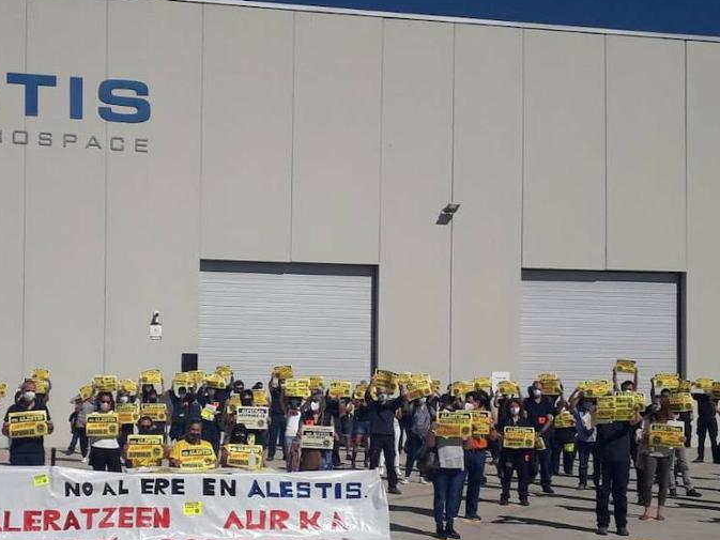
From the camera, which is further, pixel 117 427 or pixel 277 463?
pixel 277 463

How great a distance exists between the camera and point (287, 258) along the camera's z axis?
2902 centimetres

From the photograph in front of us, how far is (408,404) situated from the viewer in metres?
19.2

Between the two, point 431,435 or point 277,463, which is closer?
point 431,435

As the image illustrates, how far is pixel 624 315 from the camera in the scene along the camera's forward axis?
106 feet

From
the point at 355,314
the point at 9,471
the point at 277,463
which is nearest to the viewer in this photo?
the point at 9,471

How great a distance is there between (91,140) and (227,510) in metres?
16.7

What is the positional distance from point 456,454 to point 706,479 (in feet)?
34.3

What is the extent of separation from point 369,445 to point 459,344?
1171cm

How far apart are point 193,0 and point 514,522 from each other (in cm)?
1803

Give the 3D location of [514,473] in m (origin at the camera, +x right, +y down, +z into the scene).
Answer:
(2.89, 3.85, 21.22)

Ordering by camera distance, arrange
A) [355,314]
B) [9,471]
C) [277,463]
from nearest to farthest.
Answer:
[9,471]
[277,463]
[355,314]

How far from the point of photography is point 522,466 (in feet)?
57.0

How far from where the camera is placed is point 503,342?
30687 millimetres

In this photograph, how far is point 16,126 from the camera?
89.4 feet

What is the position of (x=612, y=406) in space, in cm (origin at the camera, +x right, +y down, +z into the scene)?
(318, 174, 1438)

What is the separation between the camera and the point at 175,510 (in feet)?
43.3

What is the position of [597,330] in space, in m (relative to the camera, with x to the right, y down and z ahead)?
(6.68, 1.73, 31.98)

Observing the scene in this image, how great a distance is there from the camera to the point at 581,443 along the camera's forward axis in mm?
19605

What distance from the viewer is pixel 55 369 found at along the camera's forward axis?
27.0m

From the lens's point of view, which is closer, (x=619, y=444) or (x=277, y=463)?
(x=619, y=444)

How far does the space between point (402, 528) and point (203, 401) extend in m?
9.49

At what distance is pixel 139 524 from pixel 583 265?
20789 mm
